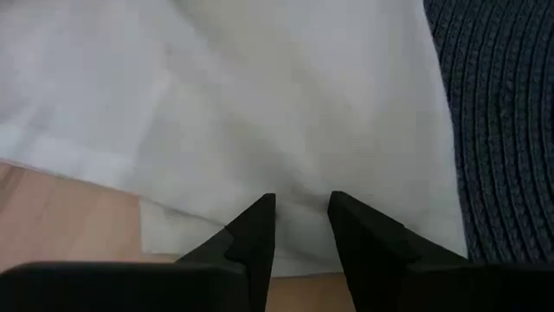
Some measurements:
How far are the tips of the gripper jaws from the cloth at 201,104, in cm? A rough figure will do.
It's 6 cm.
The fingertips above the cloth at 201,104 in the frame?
No.
